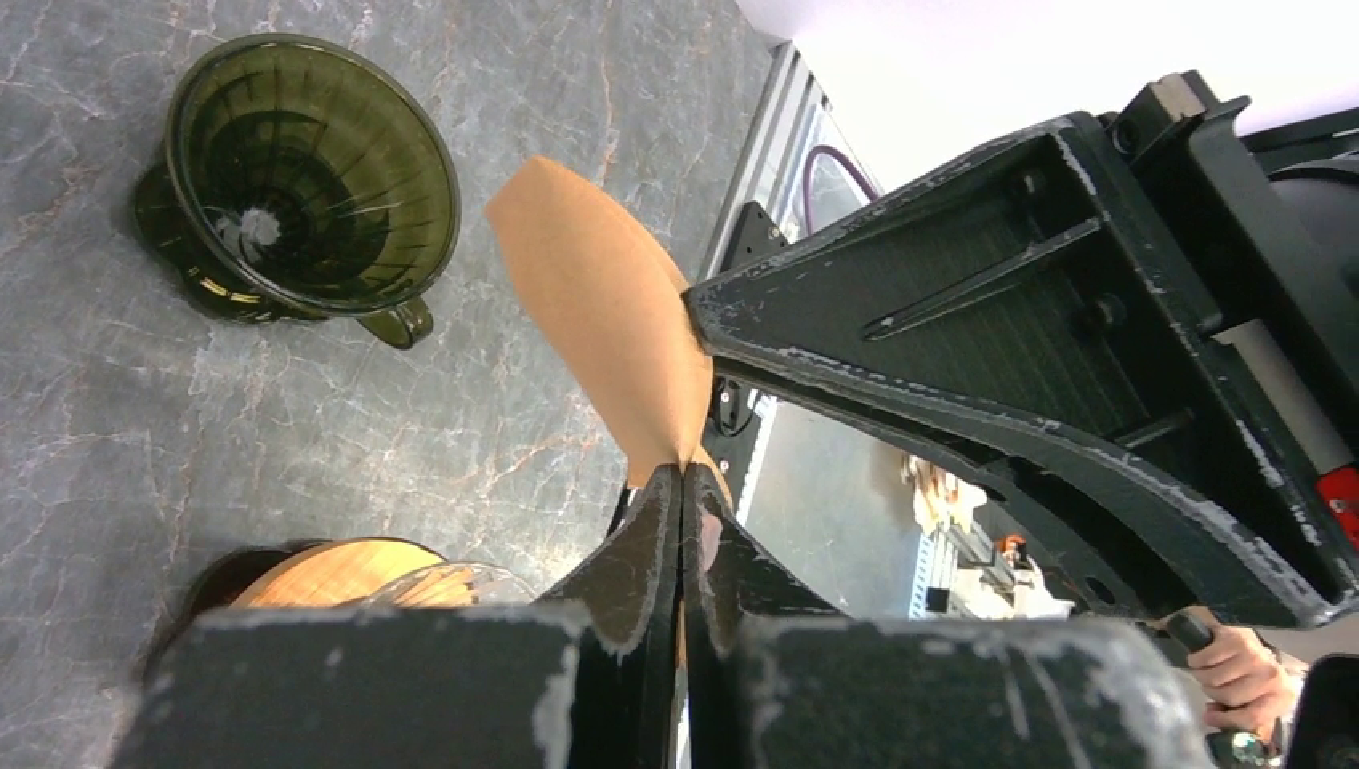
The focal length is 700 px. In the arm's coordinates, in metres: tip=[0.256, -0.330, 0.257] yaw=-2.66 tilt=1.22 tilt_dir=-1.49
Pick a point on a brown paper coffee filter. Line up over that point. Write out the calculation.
Brown paper coffee filter: at (596, 279)
Where the gripper would land: (284, 488)
Offset right in the picture ≈ -0.018 m, after correcting for the viewing angle (in raw pixels, the point is right of the landing spot)
Offset up in the picture ≈ 0.041 m
Picture right, in the arm's axes = (cos(yaw), sin(yaw)) = (cos(-2.66), sin(-2.66)) = (-0.886, -0.463)
Picture up, in the arm's axes = (-sin(yaw), cos(yaw)) = (0.463, -0.886)
Move = offset right × picture right + offset up × picture up = -0.018 × (-0.886, -0.463) + 0.041 × (0.463, -0.886) = (0.035, -0.028) m
Goal = tip + move = (0.256, -0.330) + (0.035, -0.028) = (0.291, -0.358) m
Distance to move = √(0.035² + (-0.028)²) = 0.045 m
Lined up before the move (within 0.02 m)? 0.045 ≥ 0.02, so no
